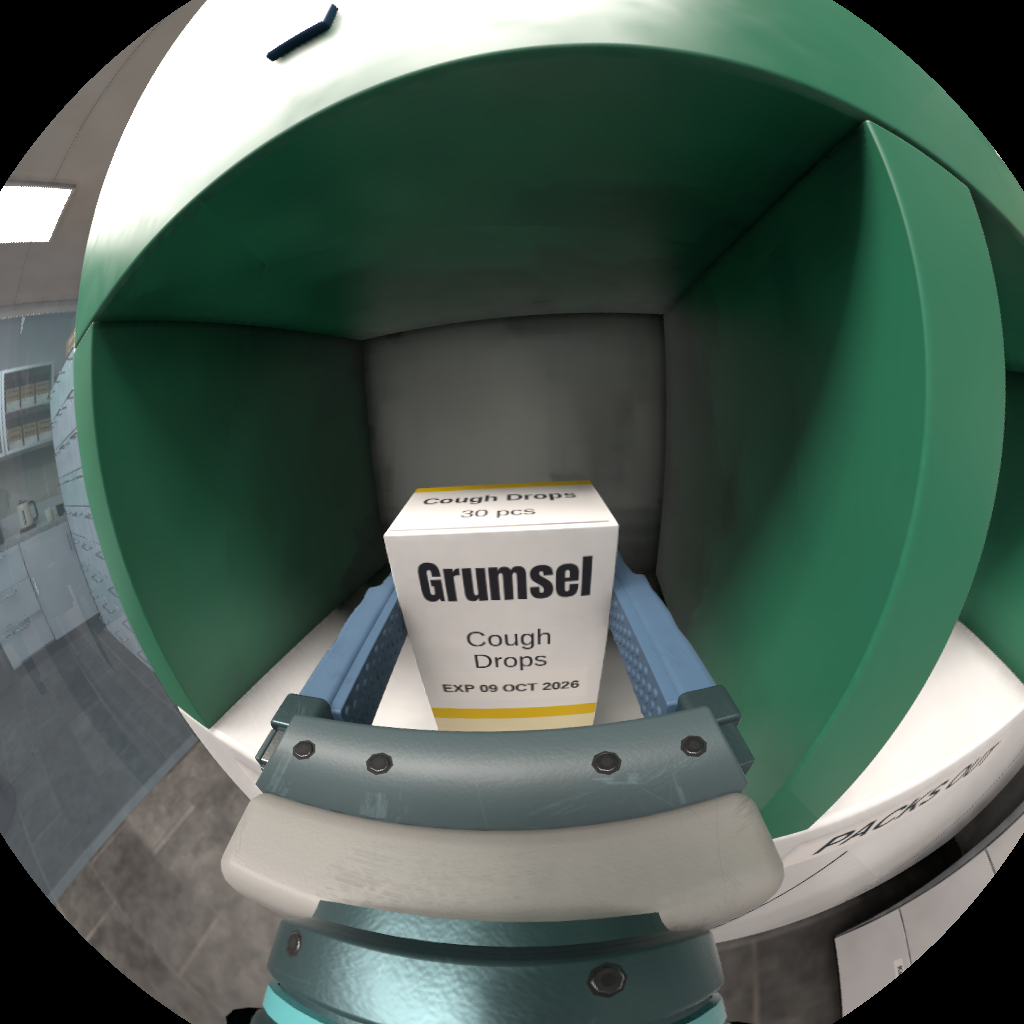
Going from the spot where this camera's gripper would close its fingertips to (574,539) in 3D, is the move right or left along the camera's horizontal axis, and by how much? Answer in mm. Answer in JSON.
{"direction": "right", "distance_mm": 21}

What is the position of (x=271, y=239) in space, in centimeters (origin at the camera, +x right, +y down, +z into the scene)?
(-10.2, -11.5, 9.9)

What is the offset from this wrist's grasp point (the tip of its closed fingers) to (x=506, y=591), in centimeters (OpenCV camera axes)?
(0.0, 0.4, -5.0)

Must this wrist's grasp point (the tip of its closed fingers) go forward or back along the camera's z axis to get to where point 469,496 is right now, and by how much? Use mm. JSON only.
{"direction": "back", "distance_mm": 29}

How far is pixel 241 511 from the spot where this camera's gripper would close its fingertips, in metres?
0.205

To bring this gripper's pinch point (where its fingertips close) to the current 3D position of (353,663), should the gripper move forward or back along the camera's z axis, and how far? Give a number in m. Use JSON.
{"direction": "back", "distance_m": 0.079}

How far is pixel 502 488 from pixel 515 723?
105mm

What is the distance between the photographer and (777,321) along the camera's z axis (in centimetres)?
10.3

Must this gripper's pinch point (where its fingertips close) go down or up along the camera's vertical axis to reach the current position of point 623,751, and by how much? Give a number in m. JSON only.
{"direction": "down", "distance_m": 0.016}

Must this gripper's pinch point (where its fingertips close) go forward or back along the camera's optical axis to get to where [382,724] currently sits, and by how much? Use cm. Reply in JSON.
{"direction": "forward", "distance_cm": 3.0}

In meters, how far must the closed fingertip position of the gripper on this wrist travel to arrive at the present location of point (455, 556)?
0.057

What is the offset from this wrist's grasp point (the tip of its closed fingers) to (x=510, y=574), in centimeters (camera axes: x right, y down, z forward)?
(0.2, -0.3, -5.2)

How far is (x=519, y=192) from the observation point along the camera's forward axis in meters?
0.100

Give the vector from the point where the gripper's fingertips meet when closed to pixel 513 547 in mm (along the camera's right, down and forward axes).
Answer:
(2, -12, -56)

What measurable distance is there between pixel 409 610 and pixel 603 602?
67 millimetres

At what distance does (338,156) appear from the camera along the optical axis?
62mm

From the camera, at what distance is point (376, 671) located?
0.310ft

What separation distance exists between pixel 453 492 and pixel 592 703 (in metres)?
0.108

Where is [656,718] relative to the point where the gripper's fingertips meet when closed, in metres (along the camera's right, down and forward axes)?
(0.028, 0.014, -0.113)

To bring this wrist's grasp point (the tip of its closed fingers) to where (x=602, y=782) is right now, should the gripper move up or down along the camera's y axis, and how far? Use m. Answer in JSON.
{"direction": "down", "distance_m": 0.018}
